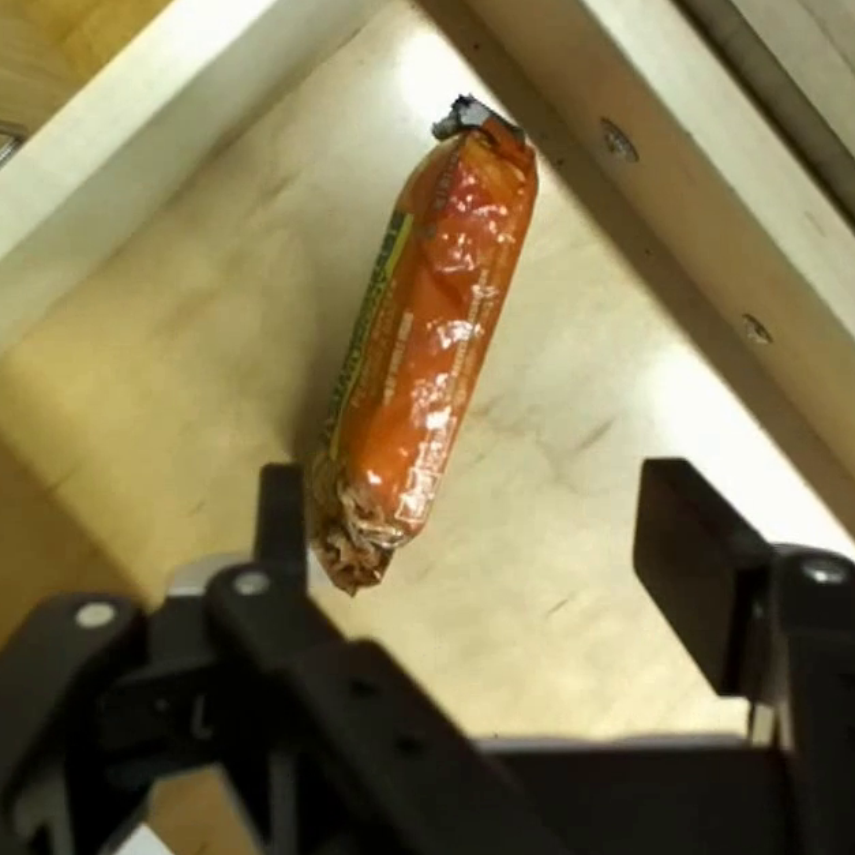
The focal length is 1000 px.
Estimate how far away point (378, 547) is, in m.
0.25
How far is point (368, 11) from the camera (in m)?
0.26
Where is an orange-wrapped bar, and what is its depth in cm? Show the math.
Location: (427, 341)
Endpoints: (336, 585), (497, 114)
Size in the image = sqrt((497 - 336)^2 + (585 - 114)^2) = 498 px
Actual size ≈ 12.2 cm
Distance from the camera = focal length * actual size / size in the image = 1000 * 12.2 / 498 = 24.5 cm
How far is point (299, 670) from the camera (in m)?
0.10
